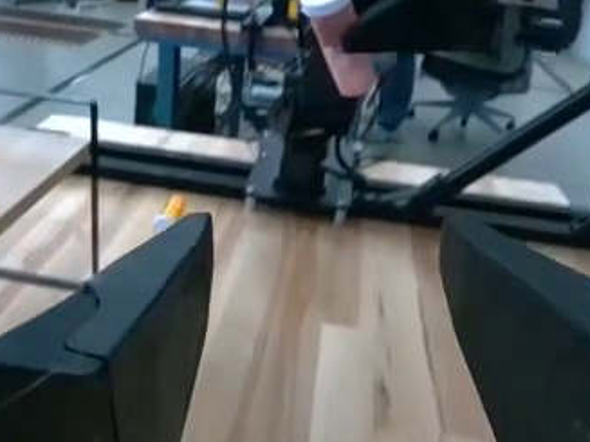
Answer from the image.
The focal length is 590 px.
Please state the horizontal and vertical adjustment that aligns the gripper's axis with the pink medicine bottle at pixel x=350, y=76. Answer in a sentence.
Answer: Move 1 inch to the right and 1 inch down.
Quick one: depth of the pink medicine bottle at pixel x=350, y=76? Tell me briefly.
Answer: Roughly 13 inches.
